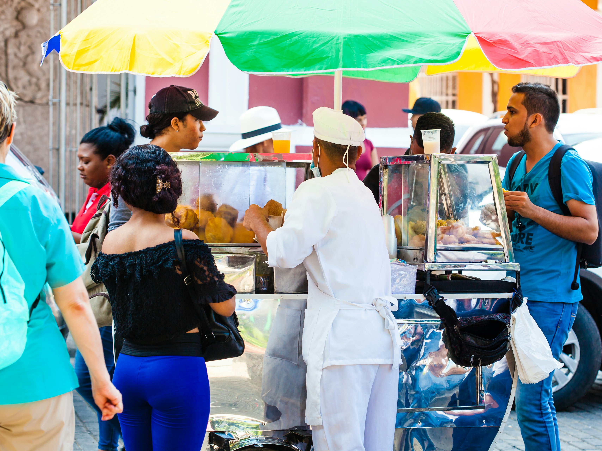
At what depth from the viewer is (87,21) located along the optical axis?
214 inches

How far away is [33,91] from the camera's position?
1442 cm

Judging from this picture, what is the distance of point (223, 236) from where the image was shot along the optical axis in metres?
6.10

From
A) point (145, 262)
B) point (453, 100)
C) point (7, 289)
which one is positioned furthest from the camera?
point (453, 100)

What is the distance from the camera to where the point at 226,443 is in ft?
19.6

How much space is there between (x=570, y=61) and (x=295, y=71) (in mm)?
1121

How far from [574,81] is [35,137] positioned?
66.2 ft

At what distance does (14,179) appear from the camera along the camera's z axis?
4016mm

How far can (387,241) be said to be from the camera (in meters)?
6.51

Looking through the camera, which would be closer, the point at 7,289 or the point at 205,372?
the point at 7,289

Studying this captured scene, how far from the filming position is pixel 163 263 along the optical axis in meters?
4.57

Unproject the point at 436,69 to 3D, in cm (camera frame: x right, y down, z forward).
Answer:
(99, -114, 897)

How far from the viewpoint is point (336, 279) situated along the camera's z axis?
5226 mm

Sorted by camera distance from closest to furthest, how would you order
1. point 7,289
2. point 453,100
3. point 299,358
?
point 7,289, point 299,358, point 453,100

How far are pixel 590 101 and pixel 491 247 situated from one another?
25456mm

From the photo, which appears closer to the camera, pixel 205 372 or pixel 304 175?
pixel 205 372

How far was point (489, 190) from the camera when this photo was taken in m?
6.18

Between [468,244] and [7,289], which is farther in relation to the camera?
[468,244]

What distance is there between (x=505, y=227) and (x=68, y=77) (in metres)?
9.33

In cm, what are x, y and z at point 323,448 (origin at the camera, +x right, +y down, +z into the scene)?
(10, 97, 533)

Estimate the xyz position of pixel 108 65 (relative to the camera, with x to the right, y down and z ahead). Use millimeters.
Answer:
(-811, -677, 5184)

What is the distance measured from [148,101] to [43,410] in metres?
11.2

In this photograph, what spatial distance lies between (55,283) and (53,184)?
10726mm
